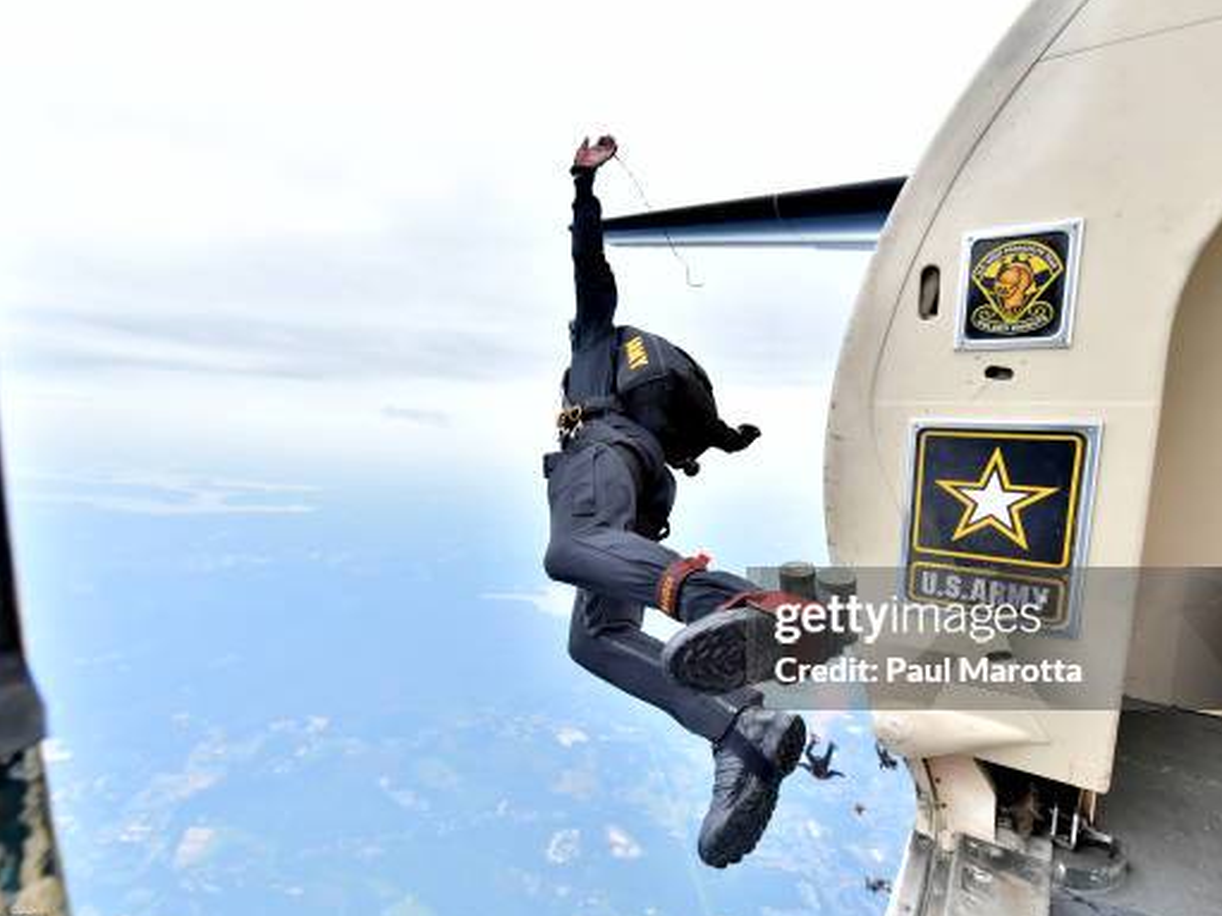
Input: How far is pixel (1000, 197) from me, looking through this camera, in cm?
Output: 114.7 centimeters
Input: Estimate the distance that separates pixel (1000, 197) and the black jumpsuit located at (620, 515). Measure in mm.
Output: 799 millimeters
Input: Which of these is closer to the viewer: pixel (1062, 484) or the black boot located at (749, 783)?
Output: pixel (1062, 484)
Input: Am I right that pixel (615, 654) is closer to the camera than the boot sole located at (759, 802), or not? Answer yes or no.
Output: no
